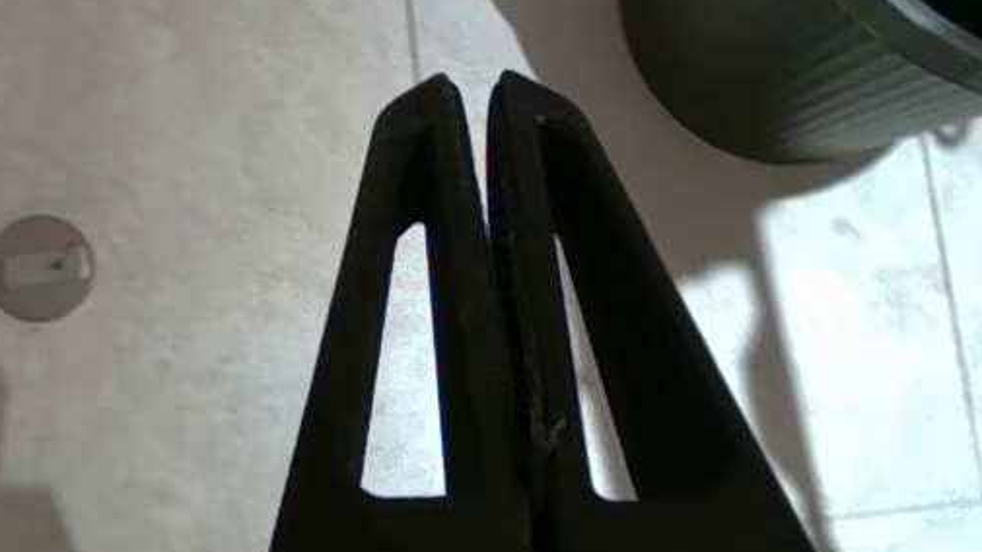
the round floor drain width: 6 cm
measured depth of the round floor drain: 70 cm
